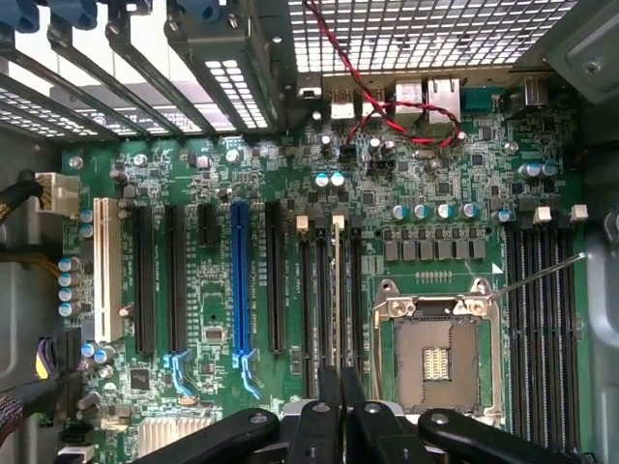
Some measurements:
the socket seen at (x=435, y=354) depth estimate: 22.9 cm.
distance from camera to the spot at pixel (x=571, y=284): 22.3 cm.
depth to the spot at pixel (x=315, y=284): 23.3 cm.
